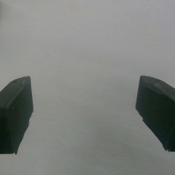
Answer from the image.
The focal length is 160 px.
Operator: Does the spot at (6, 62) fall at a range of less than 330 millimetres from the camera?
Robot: yes
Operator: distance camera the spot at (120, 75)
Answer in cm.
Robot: Roughly 17 centimetres from the viewpoint.
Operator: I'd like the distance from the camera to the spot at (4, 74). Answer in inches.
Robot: I'd estimate 6 inches.
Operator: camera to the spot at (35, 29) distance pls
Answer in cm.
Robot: I'd estimate 20 centimetres.
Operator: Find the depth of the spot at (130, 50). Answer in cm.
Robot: Roughly 19 centimetres.
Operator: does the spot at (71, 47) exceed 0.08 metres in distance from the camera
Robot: yes
